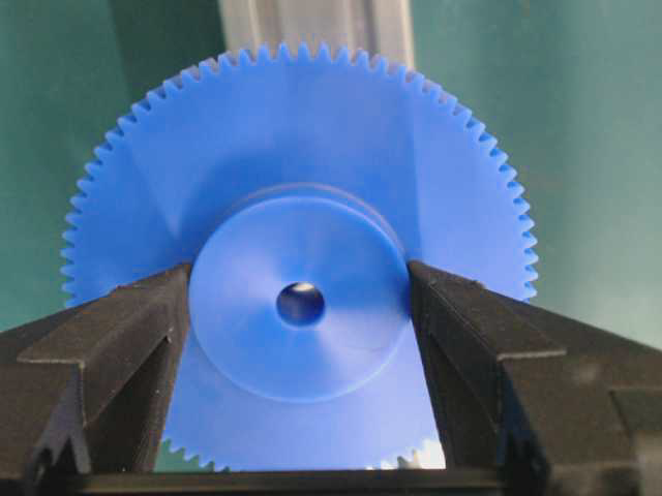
The 3D distance between point (146,69) and point (275,220) comes to 12.8 cm.
In camera coordinates, point (557,130) has a depth of 25.1 cm.
From the camera's viewpoint, the farther of point (275,220) and point (96,39) is point (96,39).
The distance of point (643,142) from point (96,39) is about 21.2 cm.
Relative to the camera, point (643,142) sits at a depth of 25.1 cm.
The distance between the lens and point (24,257) is 28.1 cm.
Measured from the camera, point (146,69) is 25.1 cm away.
